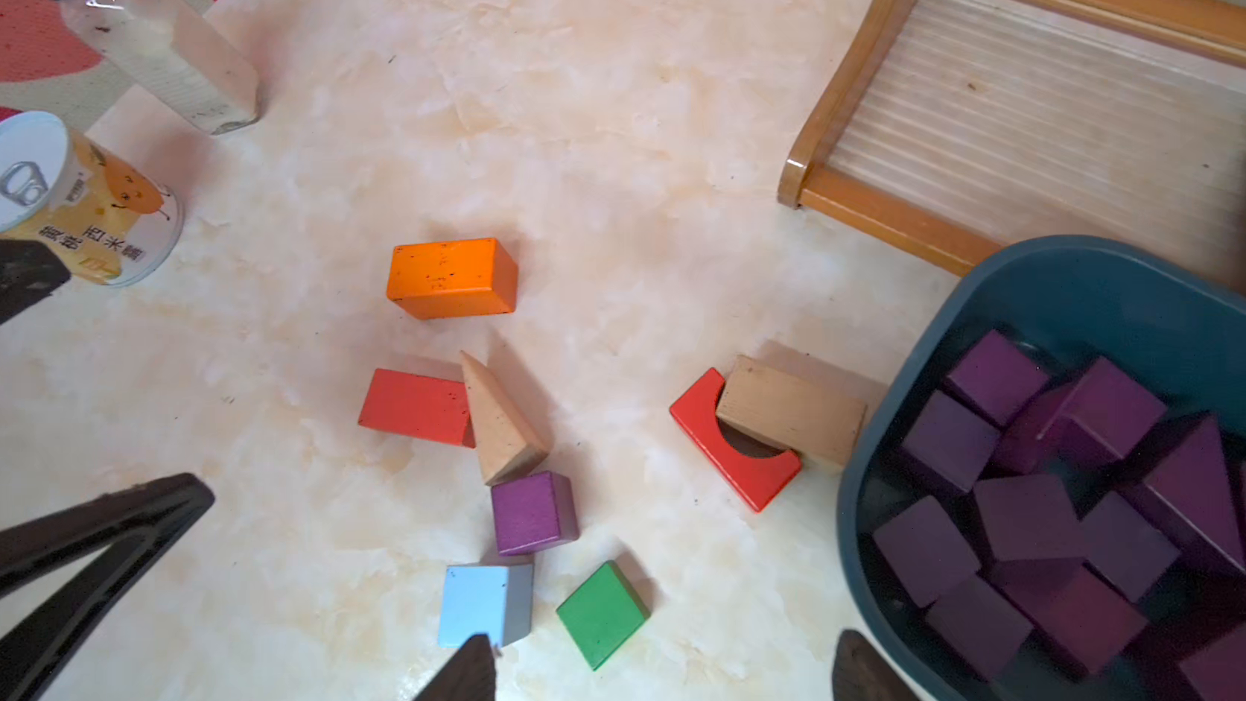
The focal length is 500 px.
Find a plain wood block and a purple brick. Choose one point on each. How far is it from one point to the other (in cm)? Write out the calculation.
Plain wood block: pixel (792, 413), depth ≈ 21.9 cm
Purple brick: pixel (926, 550), depth ≈ 19.5 cm
Difference in the image plane ≈ 6.7 cm
Depth difference = 21.9 - 19.5 = 2.4 cm
Straight-line distance = √(difference in the image plane² + depth difference²) = √(6.7² + 2.4²) = 7.1 cm
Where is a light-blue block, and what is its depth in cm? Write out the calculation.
Location: (484, 593)
Edge pixels: (441, 607), (531, 605)
Size in the image = √((531 - 441)² + (607 - 605)²) = 90 px
True size ≈ 3.8 cm
Depth = focal length · true size / size in the image = 500 · 3.8 / 90 = 21.1 cm
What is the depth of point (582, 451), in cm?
25.5
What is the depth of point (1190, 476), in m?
0.190
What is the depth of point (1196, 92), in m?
0.268
